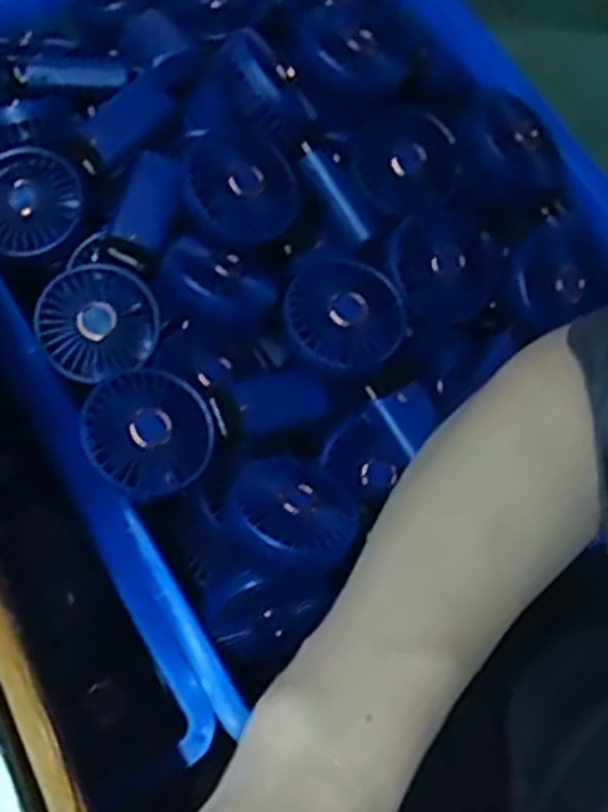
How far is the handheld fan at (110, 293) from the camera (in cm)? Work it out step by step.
Edges: (177, 177), (47, 356)
Physical size ~ 16.3 cm
Apparent size = sqrt((177 - 47)**2 + (356 - 177)**2) = 221 px
Focal length ~ 890 px
Depth = focal length * physical size / apparent size = 890 * 16.3 / 221 = 65.6 cm
